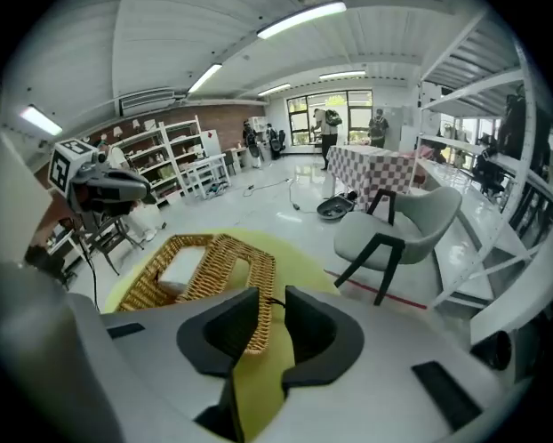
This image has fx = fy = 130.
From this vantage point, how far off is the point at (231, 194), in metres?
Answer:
2.70 m
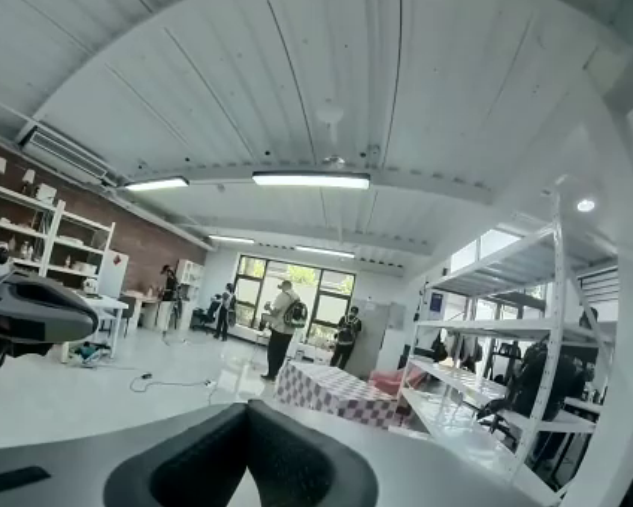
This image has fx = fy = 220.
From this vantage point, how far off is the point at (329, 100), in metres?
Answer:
1.46 m
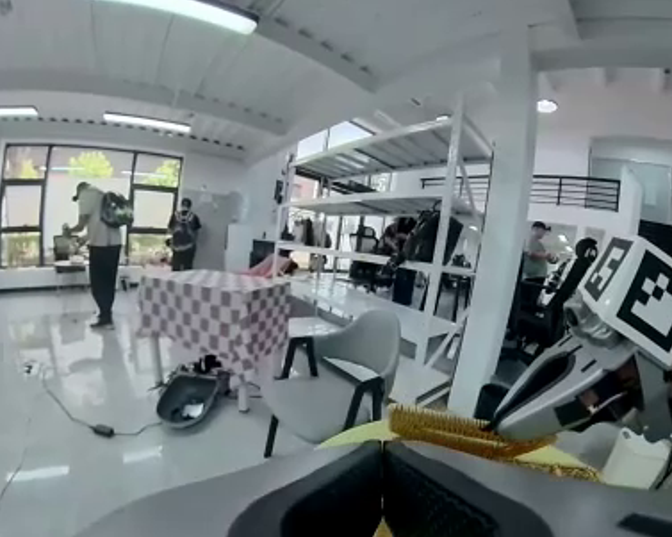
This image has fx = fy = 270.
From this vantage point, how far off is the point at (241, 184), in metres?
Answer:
5.47 m
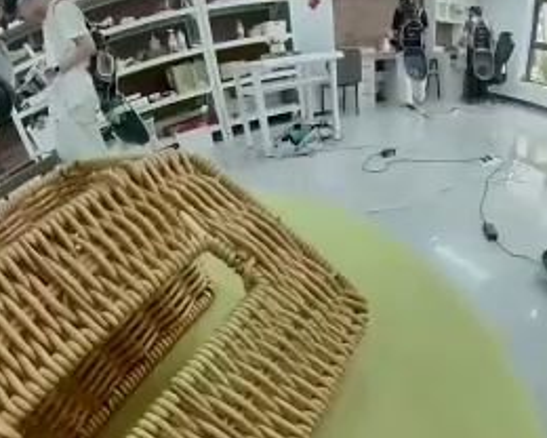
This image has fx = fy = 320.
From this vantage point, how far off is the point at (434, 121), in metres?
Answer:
3.54 m
